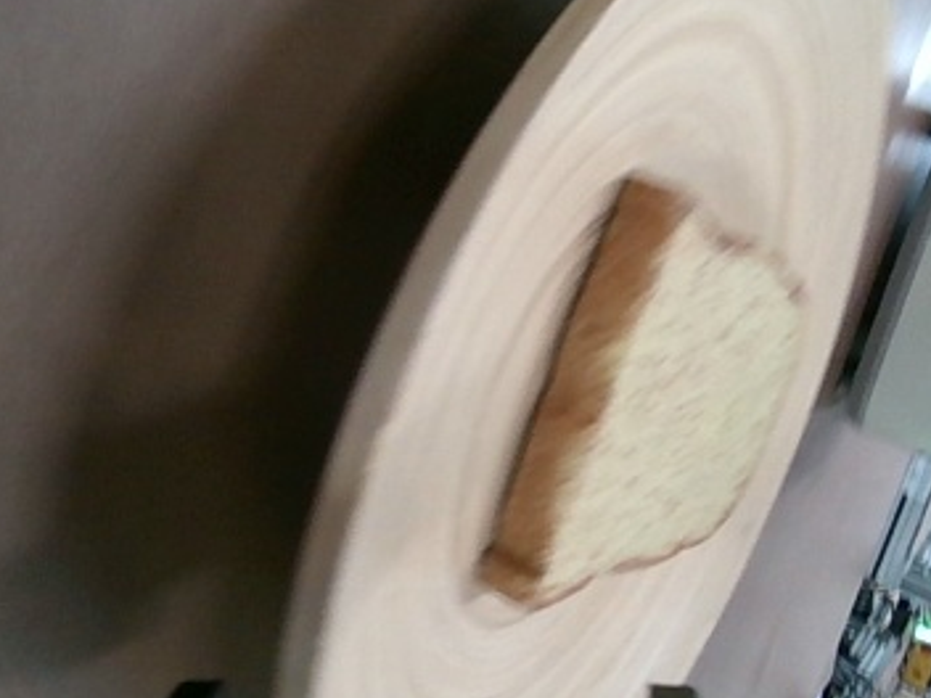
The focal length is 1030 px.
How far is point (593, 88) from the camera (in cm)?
20.8
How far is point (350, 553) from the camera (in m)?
0.168
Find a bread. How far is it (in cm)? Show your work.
Location: (678, 355)
Opposite edges: (587, 583), (722, 238)
Apparent span = sqrt((722 - 587)^2 + (583 - 238)^2) = 370 px
True span: about 10.5 cm
Distance = focal length * true span / apparent span = 1030 * 10.5 / 370 = 29.2 cm
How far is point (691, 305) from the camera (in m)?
0.278
